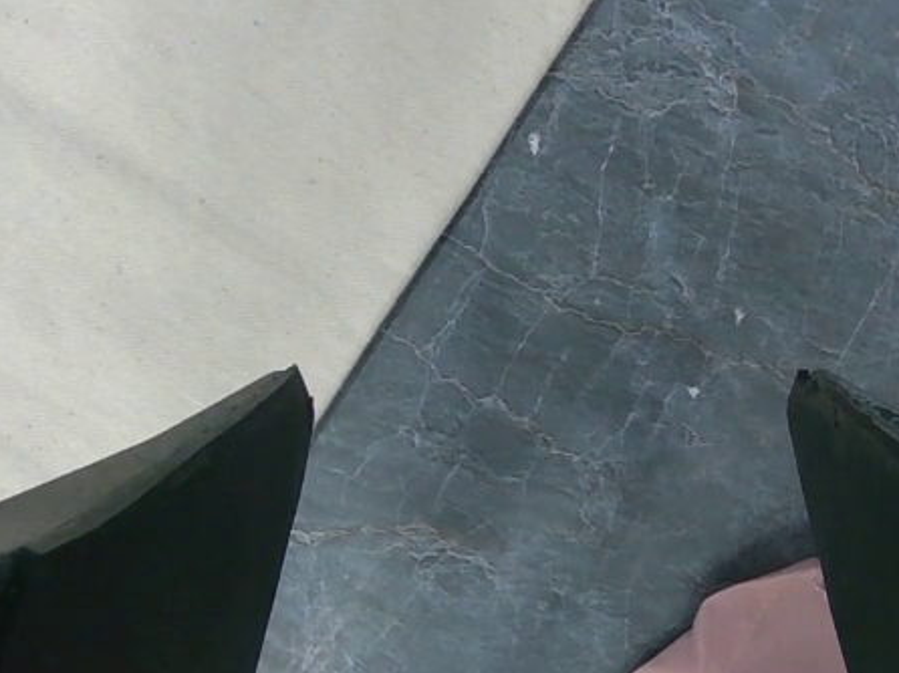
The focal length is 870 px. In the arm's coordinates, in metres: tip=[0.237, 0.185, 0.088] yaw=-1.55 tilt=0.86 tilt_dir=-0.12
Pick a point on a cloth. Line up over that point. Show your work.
Cloth: at (136, 43)
Where the gripper would land: (499, 340)
Offset right in the picture: about -0.088 m
Offset up in the picture: about 0.073 m
Picture right, in the arm's axes = (cos(yaw), sin(yaw)) = (cos(-1.55), sin(-1.55)) = (0.021, -1.000)
Picture up, in the arm's axes = (-sin(yaw), cos(yaw)) = (1.000, 0.021)
Move = offset right * picture right + offset up * picture up = -0.088 * (0.021, -1.000) + 0.073 * (1.000, 0.021) = (0.071, 0.090) m
Goal = tip + move = (0.237, 0.185) + (0.071, 0.090) = (0.308, 0.275) m
Length of the move = sqrt(0.071^2 + 0.090^2) = 0.115 m
Lined up before moving (within 0.02 m)? 0.115 >= 0.02, so no
